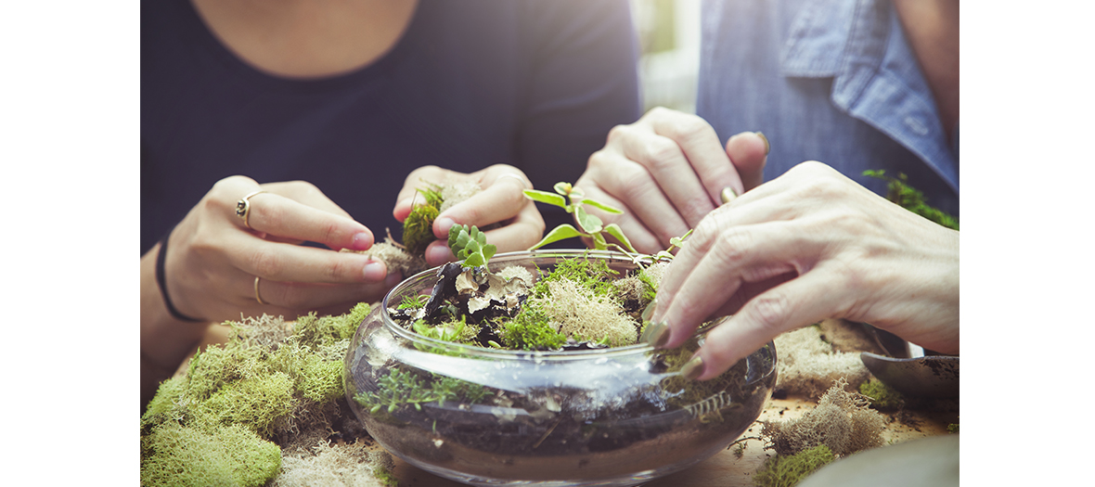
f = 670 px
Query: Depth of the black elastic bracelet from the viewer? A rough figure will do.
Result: 16in
